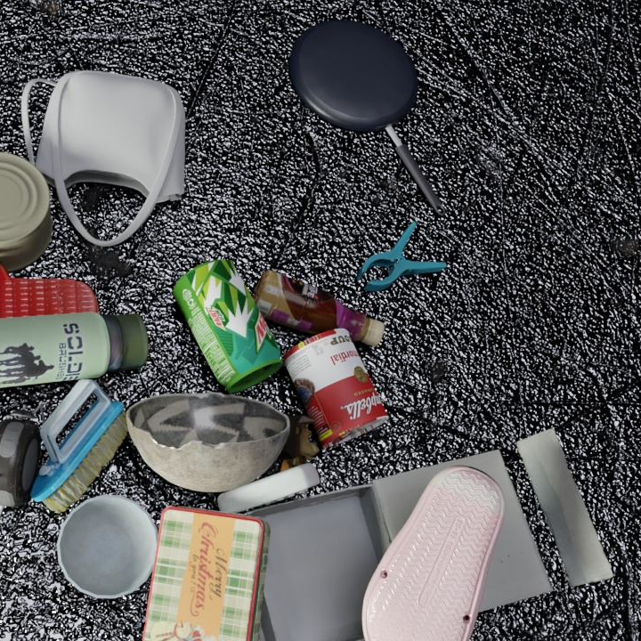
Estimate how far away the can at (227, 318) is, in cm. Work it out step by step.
Edge pixels: (197, 265), (259, 383)
Physical span across the line of sight ≈ 15.8 cm
Span in the image = sqrt((259 - 197)^2 + (383 - 265)^2) = 133 px
Focal length ≈ 820 px
Depth = focal length * physical span / span in the image = 820 * 15.8 / 133 = 97.4 cm
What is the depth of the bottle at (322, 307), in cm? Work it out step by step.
Edge pixels: (255, 288), (382, 338)
Physical span across the line of sight ≈ 16.9 cm
Span in the image = sqrt((382 - 255)^2 + (338 - 288)^2) = 136 px
Depth = focal length * physical span / span in the image = 820 * 16.9 / 136 = 101.9 cm
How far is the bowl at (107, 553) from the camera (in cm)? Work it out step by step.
Edge pixels: (106, 495), (106, 598)
Physical span across the line of sight ≈ 11.1 cm
Span in the image = 598 - 495 = 103 px
Depth = focal length * physical span / span in the image = 820 * 11.1 / 103 = 88.4 cm
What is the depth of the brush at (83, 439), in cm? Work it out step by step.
Edge pixels: (113, 400), (32, 500)
Physical span across the line of sight ≈ 14.0 cm
Span in the image = sqrt((113 - 32)^2 + (500 - 400)^2) = 129 px
Depth = focal length * physical span / span in the image = 820 * 14.0 / 129 = 89.0 cm
